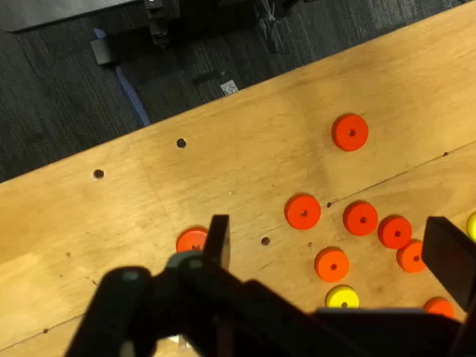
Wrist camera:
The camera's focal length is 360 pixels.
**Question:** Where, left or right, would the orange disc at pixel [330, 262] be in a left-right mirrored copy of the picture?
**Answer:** left

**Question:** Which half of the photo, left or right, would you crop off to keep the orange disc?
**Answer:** left

